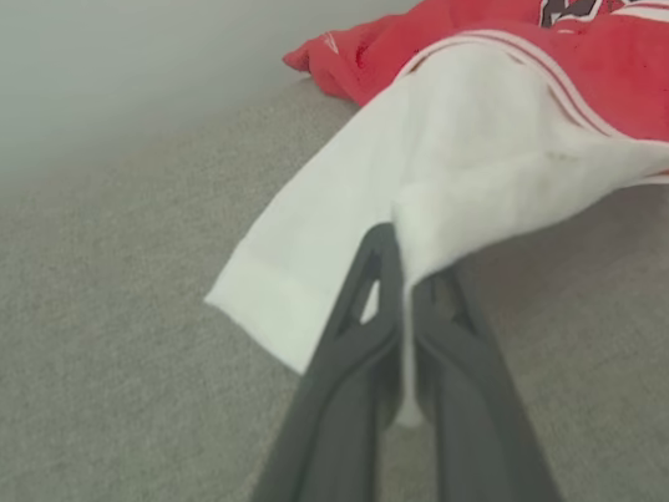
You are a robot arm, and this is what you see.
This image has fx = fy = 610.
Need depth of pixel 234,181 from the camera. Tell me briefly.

The camera sees pixel 234,181 at a depth of 31.2 cm.

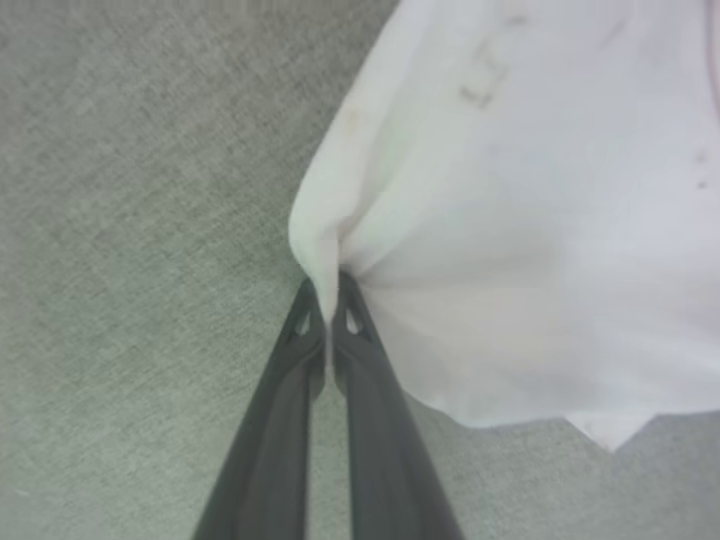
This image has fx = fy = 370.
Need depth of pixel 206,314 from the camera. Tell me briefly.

The camera sees pixel 206,314 at a depth of 9.9 cm.

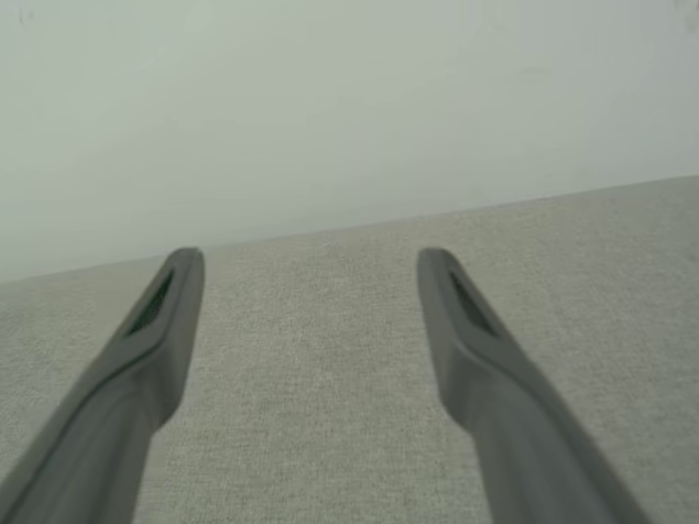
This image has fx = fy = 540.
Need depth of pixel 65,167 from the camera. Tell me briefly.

The camera sees pixel 65,167 at a depth of 67.9 cm.

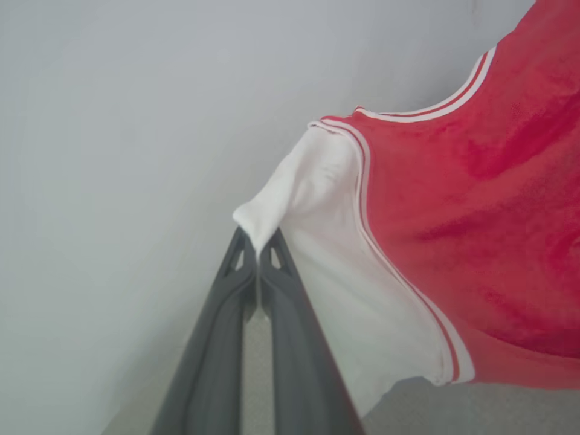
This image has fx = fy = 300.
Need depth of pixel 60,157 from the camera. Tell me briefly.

The camera sees pixel 60,157 at a depth of 37.4 cm.

